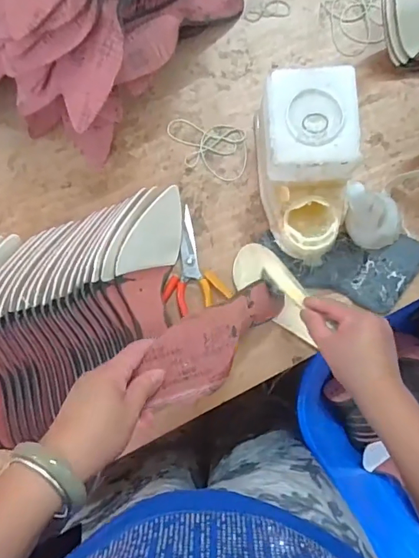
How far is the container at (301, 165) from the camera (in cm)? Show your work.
Edge pixels: (301, 68), (313, 264)
True size ≈ 23.5 cm
Size in the image = √((313 − 301)² + (264 − 68)²) = 196 px
Focal length ≈ 460 px
Depth = focal length × true size / size in the image = 460 × 23.5 / 196 = 55.2 cm
